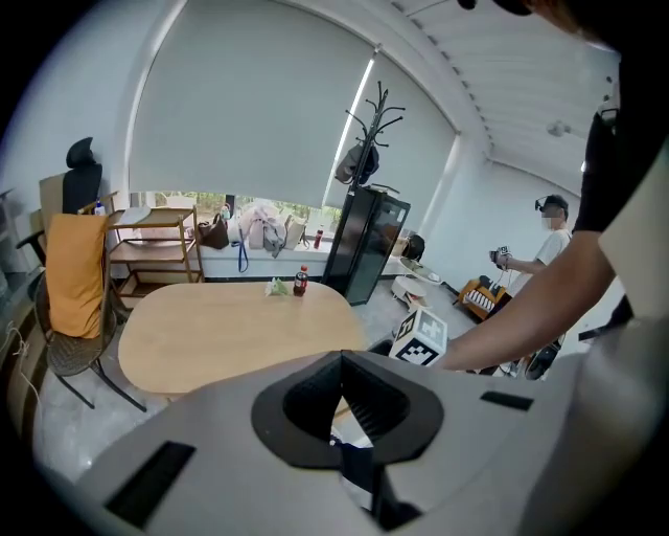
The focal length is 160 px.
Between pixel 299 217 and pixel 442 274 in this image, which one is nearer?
pixel 299 217

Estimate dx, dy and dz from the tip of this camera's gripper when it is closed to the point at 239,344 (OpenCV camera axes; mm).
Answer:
(-338, 203, 344)

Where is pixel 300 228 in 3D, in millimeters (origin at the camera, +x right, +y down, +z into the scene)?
(-317, -349, 1315)

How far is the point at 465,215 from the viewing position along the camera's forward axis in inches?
95.59

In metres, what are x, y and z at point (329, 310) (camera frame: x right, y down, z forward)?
(-0.037, 0.202, 0.755)

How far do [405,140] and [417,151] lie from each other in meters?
0.262

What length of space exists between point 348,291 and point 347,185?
1.052 meters

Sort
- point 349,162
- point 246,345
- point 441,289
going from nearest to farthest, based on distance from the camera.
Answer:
point 246,345, point 349,162, point 441,289

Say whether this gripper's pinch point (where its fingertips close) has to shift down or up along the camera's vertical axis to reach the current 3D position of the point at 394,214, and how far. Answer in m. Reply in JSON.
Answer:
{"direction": "up", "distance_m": 0.489}

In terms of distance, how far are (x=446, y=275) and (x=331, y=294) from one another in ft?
9.534

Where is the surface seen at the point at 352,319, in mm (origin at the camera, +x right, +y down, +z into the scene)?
(76, 248, 747)

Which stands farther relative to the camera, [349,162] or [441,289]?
[441,289]

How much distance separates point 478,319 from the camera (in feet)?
6.745

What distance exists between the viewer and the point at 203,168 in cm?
85.5

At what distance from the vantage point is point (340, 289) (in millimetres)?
1416

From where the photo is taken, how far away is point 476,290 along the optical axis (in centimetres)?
215.0

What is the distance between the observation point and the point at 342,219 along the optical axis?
1.099 metres

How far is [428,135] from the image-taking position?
1.466m

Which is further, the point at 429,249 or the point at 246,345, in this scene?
the point at 429,249

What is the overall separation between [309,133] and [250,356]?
1.555 m

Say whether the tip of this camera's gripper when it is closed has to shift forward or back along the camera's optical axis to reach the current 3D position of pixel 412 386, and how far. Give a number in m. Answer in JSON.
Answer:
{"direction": "back", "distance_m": 0.050}

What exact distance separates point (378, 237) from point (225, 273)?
1314 millimetres

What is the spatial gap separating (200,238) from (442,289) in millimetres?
3530

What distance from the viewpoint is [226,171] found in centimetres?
95.7

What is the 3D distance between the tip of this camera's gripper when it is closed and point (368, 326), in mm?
1381

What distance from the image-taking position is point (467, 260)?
244.2 centimetres

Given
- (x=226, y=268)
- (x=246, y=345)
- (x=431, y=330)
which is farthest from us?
(x=226, y=268)
